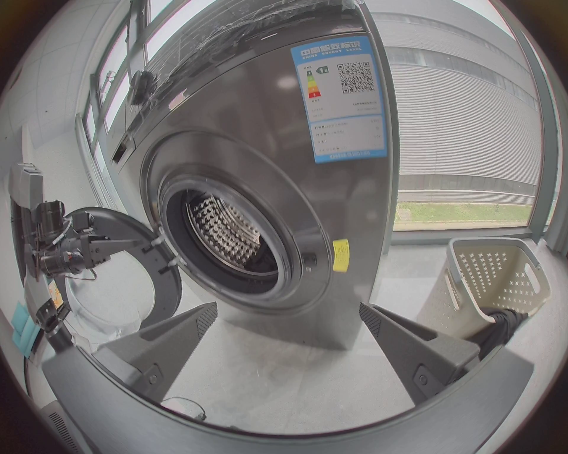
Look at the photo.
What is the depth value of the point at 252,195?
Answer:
19.4 cm
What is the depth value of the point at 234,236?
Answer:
55.1 cm
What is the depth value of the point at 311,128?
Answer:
12.2 cm
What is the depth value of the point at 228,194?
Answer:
20.2 cm
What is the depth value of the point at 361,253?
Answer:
18.0 cm
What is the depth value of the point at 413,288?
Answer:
54.3 cm
